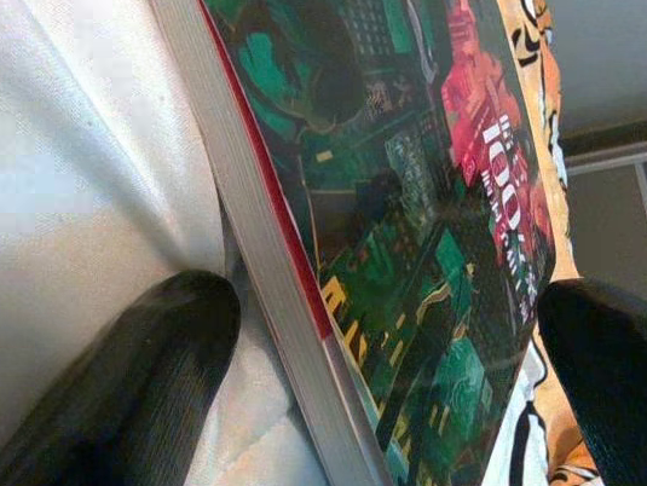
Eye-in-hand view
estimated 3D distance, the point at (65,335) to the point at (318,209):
5.0 cm
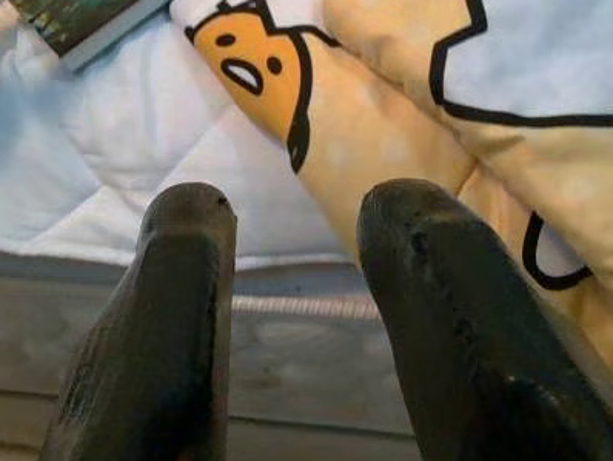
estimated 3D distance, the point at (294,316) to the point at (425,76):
16.5 cm
